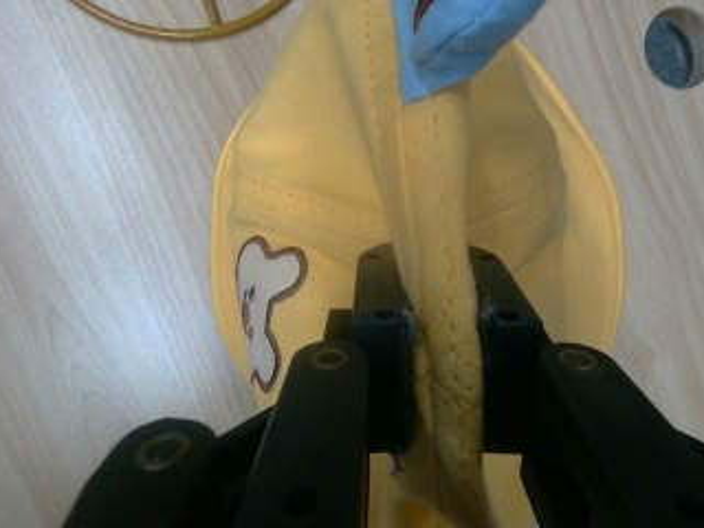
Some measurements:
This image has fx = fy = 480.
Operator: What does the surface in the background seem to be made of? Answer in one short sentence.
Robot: It looks like light wood or a wood-grain laminate.
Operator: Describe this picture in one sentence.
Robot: A black two-jaw gripper pinches a yellow fabric hat with a white, brown-edged patch and a bit of blue cloth, above a pale wood-grain surface with part of a gold-colored ring at the top.
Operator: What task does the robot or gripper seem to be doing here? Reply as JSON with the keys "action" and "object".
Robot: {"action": "gripping", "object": "yellow fabric hat"}
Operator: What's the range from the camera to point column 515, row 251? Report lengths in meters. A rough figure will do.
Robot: 0.15 m
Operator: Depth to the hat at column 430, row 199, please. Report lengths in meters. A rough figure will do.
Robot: 0.08 m
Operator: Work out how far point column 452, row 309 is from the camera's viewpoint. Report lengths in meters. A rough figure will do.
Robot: 0.08 m
